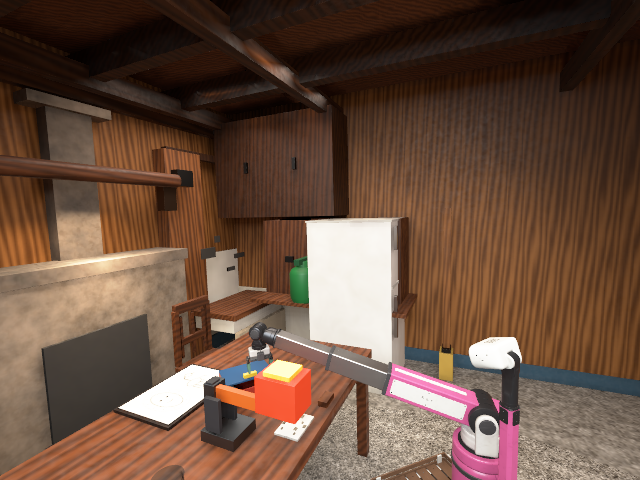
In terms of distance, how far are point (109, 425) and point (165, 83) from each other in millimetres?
3149

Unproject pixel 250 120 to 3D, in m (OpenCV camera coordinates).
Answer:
(-0.810, -1.392, 3.728)

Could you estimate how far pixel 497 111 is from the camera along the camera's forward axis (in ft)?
10.337

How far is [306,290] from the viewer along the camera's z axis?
3.305m

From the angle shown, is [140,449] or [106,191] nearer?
[140,449]

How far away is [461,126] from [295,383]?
311.0 cm

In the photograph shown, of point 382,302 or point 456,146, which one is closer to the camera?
point 382,302

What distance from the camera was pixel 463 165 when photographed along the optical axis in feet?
10.887

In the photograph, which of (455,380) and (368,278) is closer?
(368,278)

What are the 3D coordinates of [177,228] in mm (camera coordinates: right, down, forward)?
(-1552, -125, 3486)

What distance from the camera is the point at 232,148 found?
12.696ft

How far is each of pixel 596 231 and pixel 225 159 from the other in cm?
392.6

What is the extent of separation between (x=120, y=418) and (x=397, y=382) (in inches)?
53.73

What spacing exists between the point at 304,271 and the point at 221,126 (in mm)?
2091

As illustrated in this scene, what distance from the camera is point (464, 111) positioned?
326.8cm

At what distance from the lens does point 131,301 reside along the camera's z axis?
269.5 centimetres

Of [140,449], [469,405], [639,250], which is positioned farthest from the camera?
[639,250]

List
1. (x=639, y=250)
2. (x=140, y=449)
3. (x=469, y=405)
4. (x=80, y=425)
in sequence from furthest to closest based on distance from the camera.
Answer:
1. (x=639, y=250)
2. (x=80, y=425)
3. (x=140, y=449)
4. (x=469, y=405)

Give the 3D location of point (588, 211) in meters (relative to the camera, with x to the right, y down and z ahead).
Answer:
(2.460, -0.261, 2.933)

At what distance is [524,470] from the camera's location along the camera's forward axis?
2128 mm

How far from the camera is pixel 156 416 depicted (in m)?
1.558

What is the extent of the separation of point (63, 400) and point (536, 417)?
3621 mm

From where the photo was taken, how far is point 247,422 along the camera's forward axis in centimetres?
145.0
